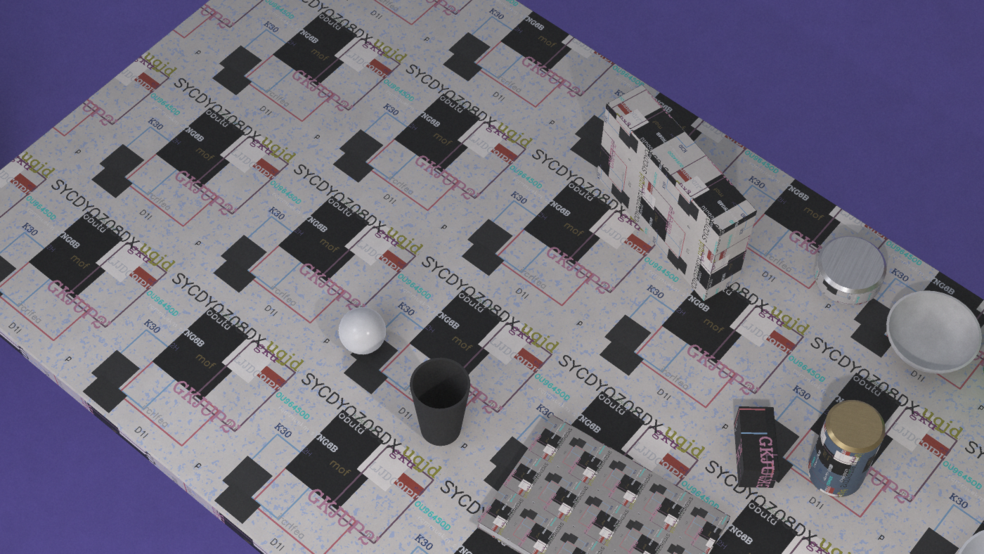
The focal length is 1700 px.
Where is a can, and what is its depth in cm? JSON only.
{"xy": [845, 448], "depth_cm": 186.1}
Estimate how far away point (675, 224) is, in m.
2.062
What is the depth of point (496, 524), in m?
1.916
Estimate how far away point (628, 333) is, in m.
2.073
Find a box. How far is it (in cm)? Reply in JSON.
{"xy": [675, 192], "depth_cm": 202.1}
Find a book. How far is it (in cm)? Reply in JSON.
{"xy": [594, 503], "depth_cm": 193.2}
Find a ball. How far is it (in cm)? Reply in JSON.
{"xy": [362, 330], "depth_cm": 200.6}
